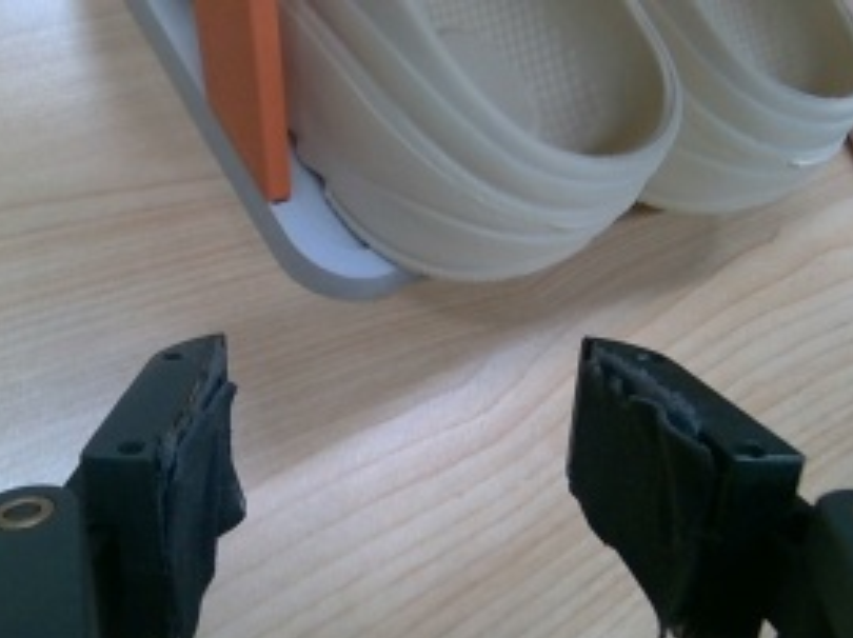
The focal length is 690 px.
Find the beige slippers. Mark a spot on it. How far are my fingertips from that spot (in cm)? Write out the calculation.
Where the fingertips would meet: at (393, 424), depth ≈ 11.4 cm
Beige slippers: at (488, 131), depth ≈ 15.1 cm
Forward = object depth - fingertip depth = 15.1 - 11.4 = 3.7 cm
Right of the fingertips ≈ 2.4 cm
Down from the fingertips ≈ -6.2 cm
Distance = sqrt(forward^2 + right^2 + down^2) = sqrt(3.7^2 + 2.4^2 + (-6.2)^2) = 7.6 cm
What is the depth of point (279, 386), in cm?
18.0
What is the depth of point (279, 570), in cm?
16.2
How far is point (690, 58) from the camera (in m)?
0.19
